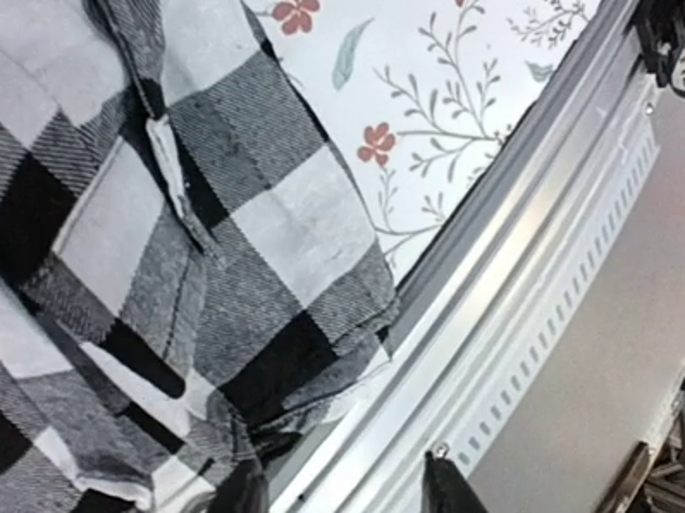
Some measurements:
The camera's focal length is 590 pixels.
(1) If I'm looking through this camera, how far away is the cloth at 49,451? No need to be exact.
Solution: 142mm
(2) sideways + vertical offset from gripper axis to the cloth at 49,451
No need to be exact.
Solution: left 85mm, down 43mm
